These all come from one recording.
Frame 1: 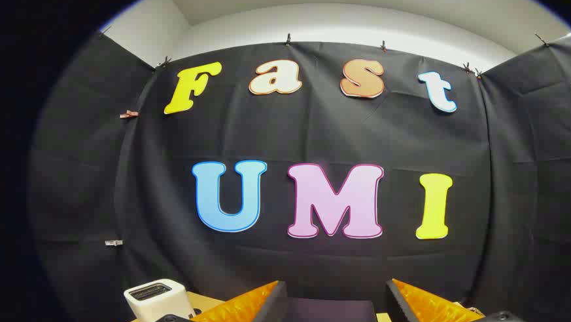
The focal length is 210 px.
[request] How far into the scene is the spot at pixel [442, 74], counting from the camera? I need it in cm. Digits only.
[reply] 87.2
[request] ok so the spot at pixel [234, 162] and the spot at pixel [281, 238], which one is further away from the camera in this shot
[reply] spot at pixel [234, 162]
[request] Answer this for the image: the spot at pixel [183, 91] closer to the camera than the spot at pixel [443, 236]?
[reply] nope
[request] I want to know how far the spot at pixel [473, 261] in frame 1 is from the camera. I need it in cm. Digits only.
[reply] 55.6
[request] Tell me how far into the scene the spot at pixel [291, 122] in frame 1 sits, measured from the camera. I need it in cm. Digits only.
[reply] 88.2
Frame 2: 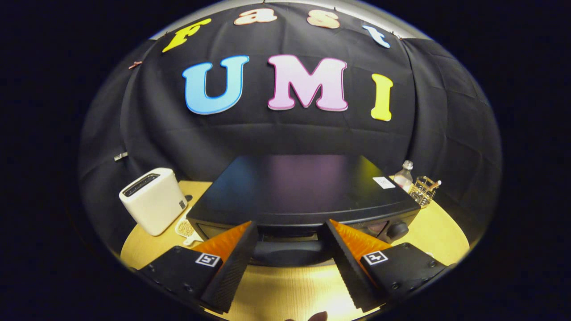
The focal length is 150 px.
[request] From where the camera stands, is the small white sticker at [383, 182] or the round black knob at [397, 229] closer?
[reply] round black knob
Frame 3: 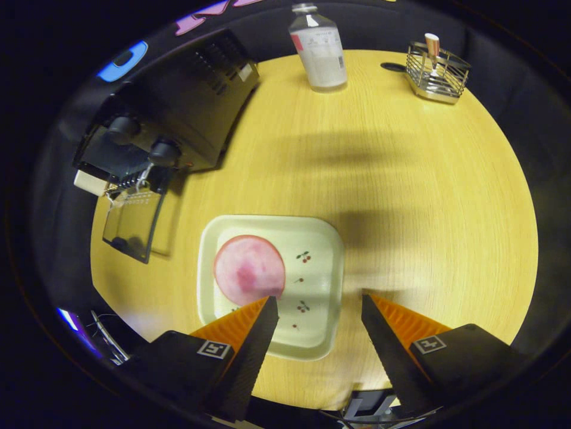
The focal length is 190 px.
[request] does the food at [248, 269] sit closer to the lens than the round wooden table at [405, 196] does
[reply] nope
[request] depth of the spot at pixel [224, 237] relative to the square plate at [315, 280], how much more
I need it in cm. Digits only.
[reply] 4.5
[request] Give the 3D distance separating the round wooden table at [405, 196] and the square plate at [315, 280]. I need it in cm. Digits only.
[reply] 12.5
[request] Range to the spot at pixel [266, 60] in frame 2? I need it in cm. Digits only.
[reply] 46.5
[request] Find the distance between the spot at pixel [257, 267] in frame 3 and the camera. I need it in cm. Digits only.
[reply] 18.7
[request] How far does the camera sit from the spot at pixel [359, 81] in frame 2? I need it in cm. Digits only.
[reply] 52.7
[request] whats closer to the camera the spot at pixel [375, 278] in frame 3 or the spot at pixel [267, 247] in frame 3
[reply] spot at pixel [375, 278] in frame 3
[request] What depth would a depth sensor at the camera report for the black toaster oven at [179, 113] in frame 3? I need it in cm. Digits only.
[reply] 15.2
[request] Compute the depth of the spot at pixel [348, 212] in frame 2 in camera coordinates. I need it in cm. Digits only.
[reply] 15.1
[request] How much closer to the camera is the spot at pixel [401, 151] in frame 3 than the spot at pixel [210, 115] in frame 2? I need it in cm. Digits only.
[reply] 36.5
